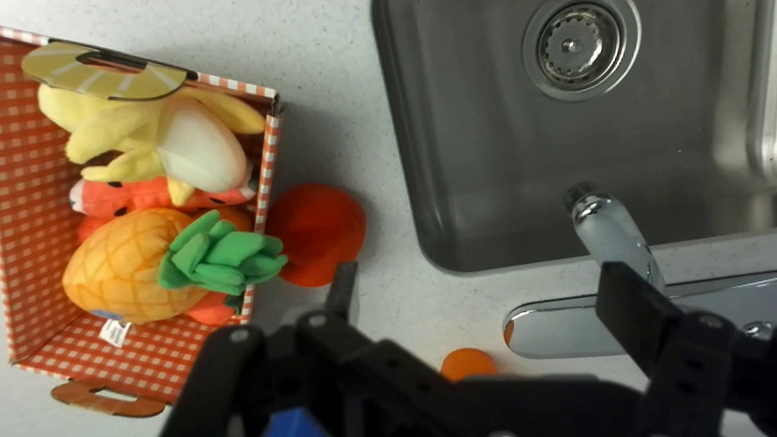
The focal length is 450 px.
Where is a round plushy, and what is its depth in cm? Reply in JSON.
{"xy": [109, 280], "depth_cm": 27.3}
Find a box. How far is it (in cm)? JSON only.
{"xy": [57, 348], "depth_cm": 36.7}
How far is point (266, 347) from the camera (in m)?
0.11
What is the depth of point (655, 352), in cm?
12.5
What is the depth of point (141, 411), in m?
0.33
